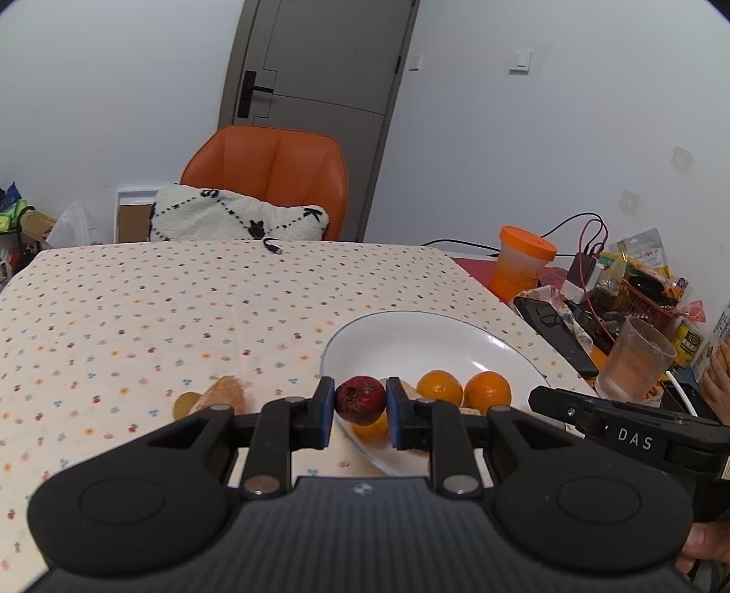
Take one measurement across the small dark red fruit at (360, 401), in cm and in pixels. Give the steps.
Actual size ≈ 2.1 cm
Edges: (360, 376), (360, 425)
Size in pixels = 425 - 376 = 49 px
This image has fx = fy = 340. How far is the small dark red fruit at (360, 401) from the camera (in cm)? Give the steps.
Depth = focal length · actual size / size in pixels = 340 · 2.1 / 49 = 14.6 cm
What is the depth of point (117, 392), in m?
0.20
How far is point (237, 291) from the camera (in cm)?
36.5
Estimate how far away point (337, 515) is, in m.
0.05
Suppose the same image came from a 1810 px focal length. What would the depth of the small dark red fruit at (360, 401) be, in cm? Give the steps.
Depth = focal length · actual size / size in pixels = 1810 · 2.1 / 49 = 77.6 cm
